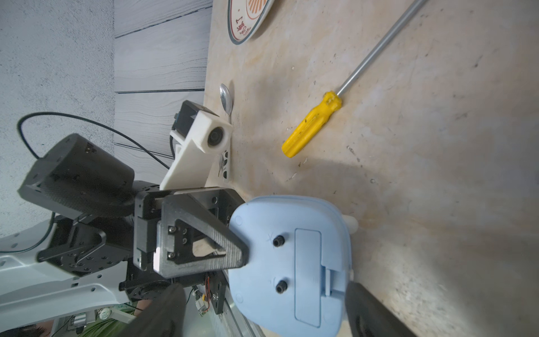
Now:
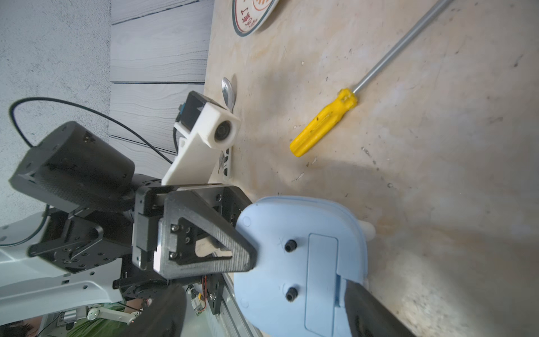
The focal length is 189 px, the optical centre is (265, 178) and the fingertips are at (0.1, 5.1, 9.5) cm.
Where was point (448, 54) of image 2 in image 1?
[419, 56]
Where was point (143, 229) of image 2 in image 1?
[142, 232]
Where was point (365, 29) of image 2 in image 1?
[347, 35]
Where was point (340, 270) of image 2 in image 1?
[324, 261]
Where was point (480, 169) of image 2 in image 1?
[450, 163]
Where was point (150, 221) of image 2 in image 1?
[148, 223]
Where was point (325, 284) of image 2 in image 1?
[312, 275]
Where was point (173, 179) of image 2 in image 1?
[170, 184]
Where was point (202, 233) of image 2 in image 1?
[199, 235]
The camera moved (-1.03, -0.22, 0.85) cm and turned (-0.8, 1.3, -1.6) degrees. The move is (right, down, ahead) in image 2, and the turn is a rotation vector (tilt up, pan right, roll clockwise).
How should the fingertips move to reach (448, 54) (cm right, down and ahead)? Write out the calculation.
Match in image 1: (419, 56)
Lens distortion: small
With the camera's turn undone = (419, 56) rotated by (0.8, -1.3, 1.6) degrees = (417, 59)
Shift in x = 417 − 448 = -31 px
Pixels from centre = 417 − 265 = 152 px
Depth = (focal length × move right − pixels from centre × move ahead) / shift = (189 × (-1.03) − 152 × 0.85) / (-31) = (-194.67 − 129.2) / (-31) = -323.87 / (-31) = 10.4 cm
Right of the camera ≈ 10.1 cm
Down from the camera ≈ -6.4 cm
Offset = (right, down, depth) − fingertips = (10.1, -6.4, 10.4) − (0.1, 5.1, 9.5) = (10.0, -11.5, 0.9) cm
Would the fingertips close on that exact spot? no
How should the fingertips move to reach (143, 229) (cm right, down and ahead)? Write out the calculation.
Match in image 1: (142, 232)
Lens distortion: small
With the camera's turn undone = (142, 232) rotated by (0.8, -1.3, 1.6) degrees = (135, 226)
Shift in x = 135 − 143 = -8 px, too small to triangulate
Depth by eye ≈ 14.9 cm
Right of the camera ≈ -9.7 cm
Down from the camera ≈ 3.8 cm
Offset = (right, down, depth) − fingertips = (-9.7, 3.8, 14.9) − (0.1, 5.1, 9.5) = (-9.8, -1.3, 5.4) cm
Would the fingertips close on that exact spot? no
